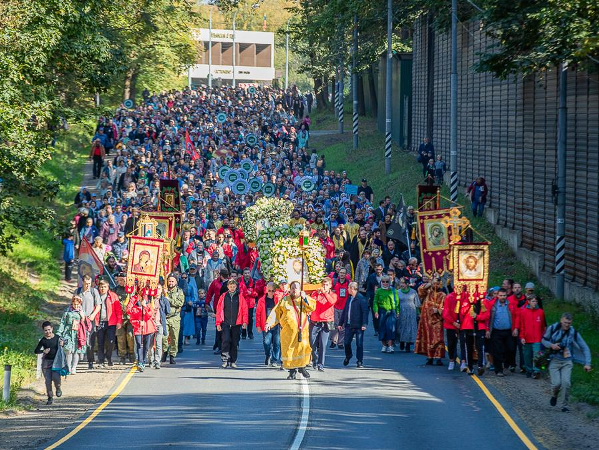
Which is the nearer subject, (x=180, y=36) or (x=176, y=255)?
(x=176, y=255)

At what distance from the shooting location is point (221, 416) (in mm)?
16453

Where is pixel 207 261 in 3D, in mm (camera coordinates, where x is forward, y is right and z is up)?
(25984, -2272, -901)

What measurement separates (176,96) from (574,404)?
48683 mm

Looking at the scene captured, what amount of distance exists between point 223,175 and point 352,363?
64.1 feet

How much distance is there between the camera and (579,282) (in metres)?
25.4

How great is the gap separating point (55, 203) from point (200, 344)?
76.0 ft

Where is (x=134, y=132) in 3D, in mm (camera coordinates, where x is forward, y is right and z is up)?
(48406, -7589, 4261)

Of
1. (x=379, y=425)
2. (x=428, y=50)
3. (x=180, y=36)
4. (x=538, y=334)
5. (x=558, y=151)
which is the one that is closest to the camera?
(x=379, y=425)

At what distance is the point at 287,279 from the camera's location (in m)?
22.5

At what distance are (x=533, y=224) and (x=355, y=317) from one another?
33.8ft

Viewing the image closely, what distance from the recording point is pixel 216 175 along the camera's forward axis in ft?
136

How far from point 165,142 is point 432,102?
458 inches

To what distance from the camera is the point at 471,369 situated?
20.2 m

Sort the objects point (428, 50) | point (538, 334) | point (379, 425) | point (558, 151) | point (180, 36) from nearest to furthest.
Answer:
point (379, 425)
point (538, 334)
point (558, 151)
point (428, 50)
point (180, 36)

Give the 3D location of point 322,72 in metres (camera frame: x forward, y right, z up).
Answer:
(65.94, 1.47, 9.52)

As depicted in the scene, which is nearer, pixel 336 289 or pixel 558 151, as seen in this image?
pixel 336 289

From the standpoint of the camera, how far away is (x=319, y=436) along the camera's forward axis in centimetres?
1505

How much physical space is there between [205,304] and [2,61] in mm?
6754

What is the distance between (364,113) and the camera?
68.6m

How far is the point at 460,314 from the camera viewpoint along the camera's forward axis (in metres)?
20.2

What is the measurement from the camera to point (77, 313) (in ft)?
64.4

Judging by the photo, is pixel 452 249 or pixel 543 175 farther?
pixel 543 175
